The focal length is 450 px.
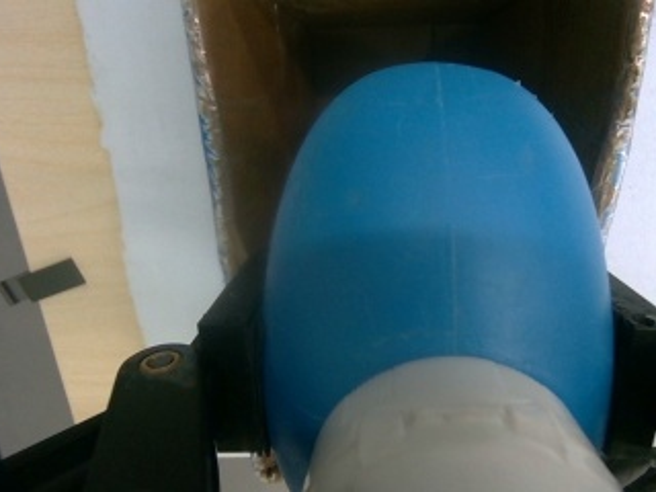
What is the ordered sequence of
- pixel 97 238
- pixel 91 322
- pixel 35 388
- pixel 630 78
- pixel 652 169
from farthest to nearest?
pixel 35 388 → pixel 91 322 → pixel 97 238 → pixel 652 169 → pixel 630 78

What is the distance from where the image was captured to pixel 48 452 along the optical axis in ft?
0.225

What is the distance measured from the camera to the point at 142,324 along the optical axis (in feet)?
1.072

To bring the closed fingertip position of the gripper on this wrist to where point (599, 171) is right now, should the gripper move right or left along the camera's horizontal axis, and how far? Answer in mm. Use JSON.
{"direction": "right", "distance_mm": 47}

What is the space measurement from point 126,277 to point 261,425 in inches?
10.76

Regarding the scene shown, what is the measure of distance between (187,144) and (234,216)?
17.9 centimetres

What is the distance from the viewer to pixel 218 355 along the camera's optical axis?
7.6cm

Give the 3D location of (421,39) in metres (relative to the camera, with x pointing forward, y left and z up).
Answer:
(0.244, -0.053, 0.116)

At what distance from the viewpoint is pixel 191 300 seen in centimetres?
31.3

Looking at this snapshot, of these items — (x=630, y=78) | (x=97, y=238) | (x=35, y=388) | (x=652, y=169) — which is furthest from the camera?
(x=35, y=388)

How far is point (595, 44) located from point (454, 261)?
0.082m

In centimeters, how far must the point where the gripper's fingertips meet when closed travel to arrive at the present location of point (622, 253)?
23.8

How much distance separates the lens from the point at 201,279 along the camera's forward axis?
0.307 meters

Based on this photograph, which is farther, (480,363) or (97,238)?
(97,238)

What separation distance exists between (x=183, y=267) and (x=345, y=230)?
0.254 metres

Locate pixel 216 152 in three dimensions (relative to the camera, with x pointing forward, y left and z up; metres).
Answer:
(0.112, 0.027, 0.023)

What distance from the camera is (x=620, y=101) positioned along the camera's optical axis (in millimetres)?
98

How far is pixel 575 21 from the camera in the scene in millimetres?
116

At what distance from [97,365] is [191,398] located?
33.3 centimetres

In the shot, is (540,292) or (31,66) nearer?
(540,292)

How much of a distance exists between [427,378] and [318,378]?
1.8 cm

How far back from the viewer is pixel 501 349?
0.065 meters

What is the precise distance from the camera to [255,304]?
0.083 metres

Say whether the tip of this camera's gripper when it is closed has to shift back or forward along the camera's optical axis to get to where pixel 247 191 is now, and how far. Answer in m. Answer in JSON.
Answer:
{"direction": "forward", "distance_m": 0.019}

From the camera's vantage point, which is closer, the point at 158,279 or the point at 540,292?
the point at 540,292

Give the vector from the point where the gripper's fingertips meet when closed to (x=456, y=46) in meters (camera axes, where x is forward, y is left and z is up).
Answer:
(0.131, -0.051, 0.118)

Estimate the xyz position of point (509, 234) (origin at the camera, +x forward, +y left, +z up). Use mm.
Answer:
(68, -29, 2)
